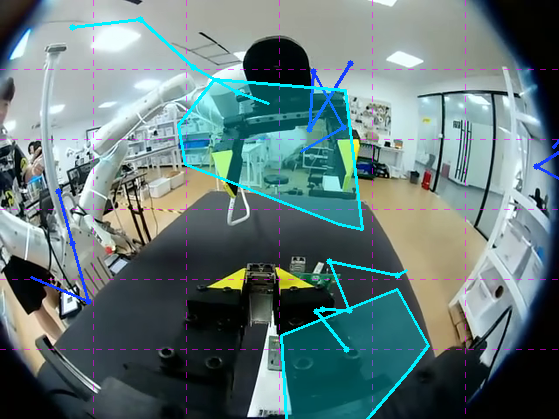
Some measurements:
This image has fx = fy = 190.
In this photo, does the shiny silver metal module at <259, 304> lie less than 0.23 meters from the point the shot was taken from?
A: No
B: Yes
B
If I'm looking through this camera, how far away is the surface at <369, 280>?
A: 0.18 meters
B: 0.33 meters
B
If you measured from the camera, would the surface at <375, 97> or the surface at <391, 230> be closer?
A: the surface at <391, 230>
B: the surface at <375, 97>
A
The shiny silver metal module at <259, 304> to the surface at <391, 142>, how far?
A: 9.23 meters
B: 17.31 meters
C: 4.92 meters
C
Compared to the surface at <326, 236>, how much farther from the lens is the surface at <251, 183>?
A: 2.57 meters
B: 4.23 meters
A
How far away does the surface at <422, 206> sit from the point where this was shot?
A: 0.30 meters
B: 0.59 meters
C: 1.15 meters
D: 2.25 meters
D
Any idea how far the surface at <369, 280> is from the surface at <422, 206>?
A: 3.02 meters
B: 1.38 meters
A
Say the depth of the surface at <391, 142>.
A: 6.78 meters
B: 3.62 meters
B
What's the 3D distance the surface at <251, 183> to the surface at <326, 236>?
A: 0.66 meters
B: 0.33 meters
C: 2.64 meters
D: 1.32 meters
C
